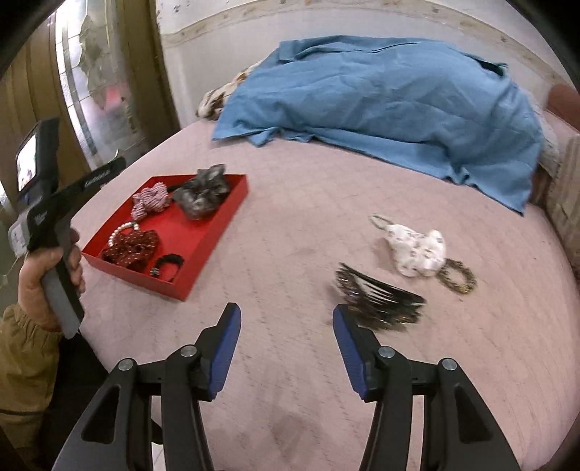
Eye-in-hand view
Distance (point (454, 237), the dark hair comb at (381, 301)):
0.213 meters
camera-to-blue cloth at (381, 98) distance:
0.410 meters
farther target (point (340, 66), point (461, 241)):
point (340, 66)
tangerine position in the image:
not in this picture
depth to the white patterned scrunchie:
0.232 meters
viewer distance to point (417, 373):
0.066 meters
